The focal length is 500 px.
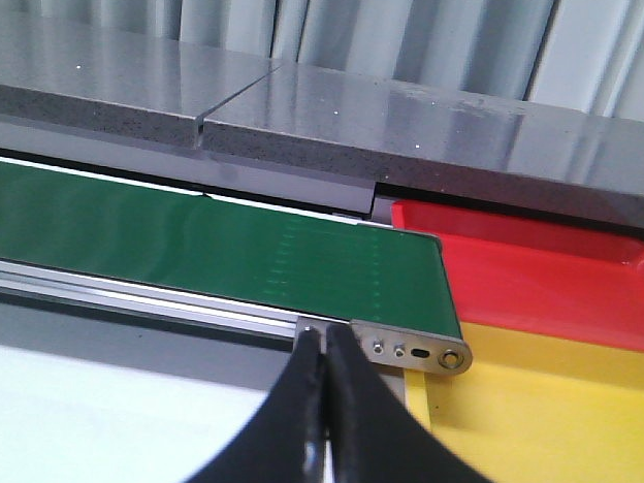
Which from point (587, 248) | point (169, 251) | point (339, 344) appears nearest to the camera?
point (339, 344)

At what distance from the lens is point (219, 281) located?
35.3cm

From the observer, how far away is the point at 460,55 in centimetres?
109.7

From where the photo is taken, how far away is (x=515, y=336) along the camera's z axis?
0.41m

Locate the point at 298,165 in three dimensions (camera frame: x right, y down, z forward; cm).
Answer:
(-2.9, -9.5, 62.9)

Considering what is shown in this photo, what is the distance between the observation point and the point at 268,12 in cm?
107.8

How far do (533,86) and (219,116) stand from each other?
30.53 inches

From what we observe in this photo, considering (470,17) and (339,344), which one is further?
(470,17)

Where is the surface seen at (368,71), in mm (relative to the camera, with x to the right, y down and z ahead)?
(106, -384, 1137)

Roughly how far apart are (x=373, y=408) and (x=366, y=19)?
1145mm

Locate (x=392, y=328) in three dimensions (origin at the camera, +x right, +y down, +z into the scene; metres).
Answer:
(0.046, 0.056, 0.327)

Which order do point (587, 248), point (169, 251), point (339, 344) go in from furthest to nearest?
point (587, 248), point (169, 251), point (339, 344)

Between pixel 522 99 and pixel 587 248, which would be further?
pixel 522 99

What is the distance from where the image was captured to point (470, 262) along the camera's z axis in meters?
0.58

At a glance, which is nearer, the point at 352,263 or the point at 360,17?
the point at 352,263

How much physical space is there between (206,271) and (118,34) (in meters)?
0.93

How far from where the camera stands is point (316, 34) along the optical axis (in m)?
1.09

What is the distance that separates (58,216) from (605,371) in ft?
1.49

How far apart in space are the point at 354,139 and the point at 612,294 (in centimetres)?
34.2

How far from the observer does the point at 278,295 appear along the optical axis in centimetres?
34.7

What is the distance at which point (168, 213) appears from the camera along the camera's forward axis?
43.9cm

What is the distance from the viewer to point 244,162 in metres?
0.66

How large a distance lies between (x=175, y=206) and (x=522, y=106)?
83.7cm
